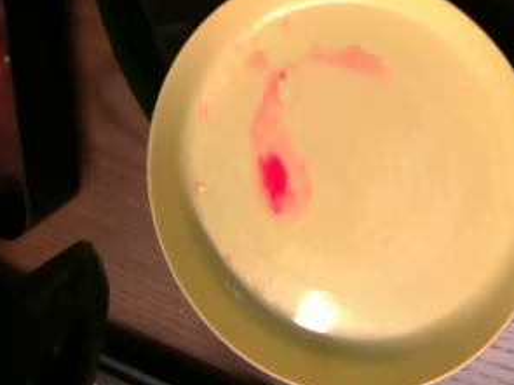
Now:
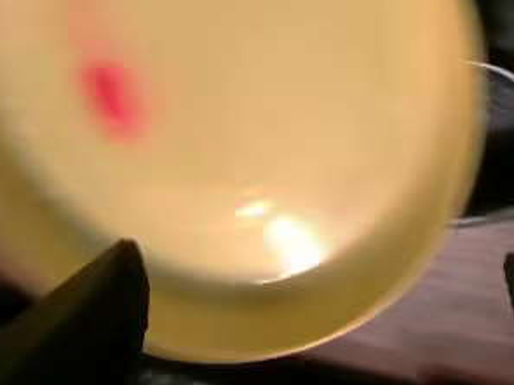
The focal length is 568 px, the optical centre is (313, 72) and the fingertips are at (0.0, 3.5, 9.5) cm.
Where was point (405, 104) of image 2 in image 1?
[495, 216]
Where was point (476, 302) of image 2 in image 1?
out of view
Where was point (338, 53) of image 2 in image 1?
[448, 173]
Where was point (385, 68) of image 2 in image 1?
[481, 188]
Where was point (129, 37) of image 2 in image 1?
[297, 139]
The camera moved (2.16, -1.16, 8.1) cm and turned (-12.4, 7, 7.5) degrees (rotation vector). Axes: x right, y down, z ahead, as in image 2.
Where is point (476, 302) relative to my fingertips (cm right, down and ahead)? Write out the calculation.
Match in image 1: out of view, so can't triangulate
Depth ~ 21.1 cm
Right of the camera = (x - centre x) * depth / focal length = (476 - 313) * 21.1 / 568 = 6.1 cm
Down from the camera = (y - centre y) * depth / focal length = (302 - 72) * 21.1 / 568 = 8.5 cm
From the fingertips = (right, down, depth) - fingertips = (6.1, 8.5, 21.1) - (0.0, 3.5, 9.5) = (6.1, 5.0, 11.6) cm
Between the fingers? no
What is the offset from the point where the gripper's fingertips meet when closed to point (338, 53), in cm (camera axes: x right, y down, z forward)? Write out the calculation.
Match in image 1: (448, 173)
Lens distortion: small
With the camera's turn undone = (448, 173) rotated by (12.4, -7, -7.5) degrees = (379, 35)
Disparity in x = 379 - 338 = 41 px
Pixels from centre = 379 - 313 = 66 px
Depth = (focal length * move right - pixels from centre * move ahead) / disparity = (568 * 2.16 - 66 * 8.1) / 41 = (1226.88 - 534.6) / 41 = 692.28 / 41 = 16.9 cm
Right of the camera = (x - centre x) * depth / focal length = (338 - 313) * 16.9 / 568 = 0.7 cm
Down from the camera = (y - centre y) * depth / focal length = (53 - 72) * 16.9 / 568 = -0.6 cm
From the fingertips = (right, down, depth) - fingertips = (0.7, -0.6, 16.9) - (0.0, 3.5, 9.5) = (0.7, -4.1, 7.4) cm
Between the fingers? no
